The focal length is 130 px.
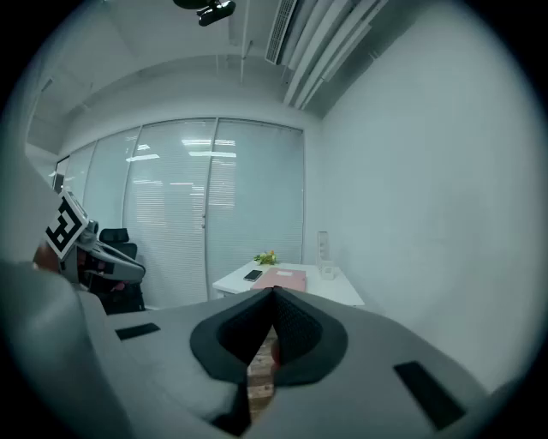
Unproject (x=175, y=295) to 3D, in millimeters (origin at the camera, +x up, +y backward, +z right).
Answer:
(-861, -1135, -1114)

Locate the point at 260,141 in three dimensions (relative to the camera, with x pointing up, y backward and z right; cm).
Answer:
(96.6, -144.4, -16.4)

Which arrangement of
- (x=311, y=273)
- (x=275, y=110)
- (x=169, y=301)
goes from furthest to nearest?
1. (x=275, y=110)
2. (x=169, y=301)
3. (x=311, y=273)

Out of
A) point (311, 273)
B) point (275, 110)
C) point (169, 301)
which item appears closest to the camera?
point (311, 273)

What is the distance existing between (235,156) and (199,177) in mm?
470

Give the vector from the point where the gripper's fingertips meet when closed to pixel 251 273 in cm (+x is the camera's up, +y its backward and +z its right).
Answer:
(-31.5, -73.7, -14.9)

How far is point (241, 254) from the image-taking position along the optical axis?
1330 millimetres

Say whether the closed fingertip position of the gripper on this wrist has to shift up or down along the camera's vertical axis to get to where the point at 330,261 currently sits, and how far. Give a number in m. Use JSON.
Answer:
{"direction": "down", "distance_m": 0.218}

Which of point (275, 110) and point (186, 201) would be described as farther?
point (275, 110)

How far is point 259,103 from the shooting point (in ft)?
4.80

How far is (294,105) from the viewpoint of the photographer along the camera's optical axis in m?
1.57

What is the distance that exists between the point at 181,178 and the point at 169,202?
0.29 meters

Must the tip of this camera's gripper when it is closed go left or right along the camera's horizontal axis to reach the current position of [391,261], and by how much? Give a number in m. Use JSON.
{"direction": "right", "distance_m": 0.785}

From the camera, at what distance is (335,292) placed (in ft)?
1.93

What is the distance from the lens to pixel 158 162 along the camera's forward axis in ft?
3.80

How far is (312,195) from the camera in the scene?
4.927 feet

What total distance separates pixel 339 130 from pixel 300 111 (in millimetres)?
783

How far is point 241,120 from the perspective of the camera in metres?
1.41

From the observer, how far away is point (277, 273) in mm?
730

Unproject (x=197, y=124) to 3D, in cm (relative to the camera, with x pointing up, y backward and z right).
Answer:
(119.9, -127.7, -96.9)

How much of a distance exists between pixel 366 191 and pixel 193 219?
1658mm

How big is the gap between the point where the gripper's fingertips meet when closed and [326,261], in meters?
0.78

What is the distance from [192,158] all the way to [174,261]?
1.17 m

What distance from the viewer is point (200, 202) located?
1.26 meters

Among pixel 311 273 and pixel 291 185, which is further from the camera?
pixel 291 185

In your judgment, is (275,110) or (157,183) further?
(275,110)

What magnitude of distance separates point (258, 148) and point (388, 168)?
1328 mm
